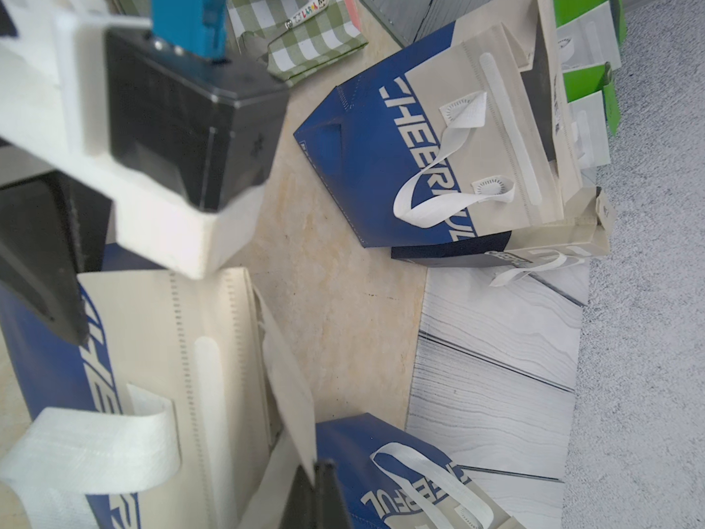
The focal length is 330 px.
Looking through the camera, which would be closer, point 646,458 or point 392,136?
point 392,136

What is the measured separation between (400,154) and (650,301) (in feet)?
1.276

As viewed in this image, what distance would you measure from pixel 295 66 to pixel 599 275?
0.496 meters

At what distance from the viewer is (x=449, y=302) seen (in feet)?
2.028

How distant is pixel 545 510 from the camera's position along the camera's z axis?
49.1cm

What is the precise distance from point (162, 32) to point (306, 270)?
38.2 cm

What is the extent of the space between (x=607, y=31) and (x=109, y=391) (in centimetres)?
59.7

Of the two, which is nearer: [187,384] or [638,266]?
[187,384]

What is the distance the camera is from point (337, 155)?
0.400m

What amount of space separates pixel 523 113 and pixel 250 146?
11.61 inches

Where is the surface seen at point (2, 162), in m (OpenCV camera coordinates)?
(-0.101, -0.028, 0.086)

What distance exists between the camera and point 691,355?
0.443 meters

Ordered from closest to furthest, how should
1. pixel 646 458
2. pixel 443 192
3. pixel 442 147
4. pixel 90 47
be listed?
1. pixel 90 47
2. pixel 442 147
3. pixel 443 192
4. pixel 646 458

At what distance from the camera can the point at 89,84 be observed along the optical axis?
0.206 feet

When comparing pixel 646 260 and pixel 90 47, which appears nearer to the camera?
pixel 90 47

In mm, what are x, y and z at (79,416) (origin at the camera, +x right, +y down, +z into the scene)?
(-105, 54, 112)

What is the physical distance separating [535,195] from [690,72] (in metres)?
0.342

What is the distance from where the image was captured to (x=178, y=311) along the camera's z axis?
0.097m

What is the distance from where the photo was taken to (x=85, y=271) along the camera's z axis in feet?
0.395

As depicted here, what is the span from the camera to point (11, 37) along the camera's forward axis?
0.084 metres

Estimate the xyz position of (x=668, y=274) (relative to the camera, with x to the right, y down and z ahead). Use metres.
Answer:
(0.400, 0.013, 0.470)

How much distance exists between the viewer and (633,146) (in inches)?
20.36

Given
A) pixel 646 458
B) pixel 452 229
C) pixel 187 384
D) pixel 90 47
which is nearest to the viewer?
pixel 90 47
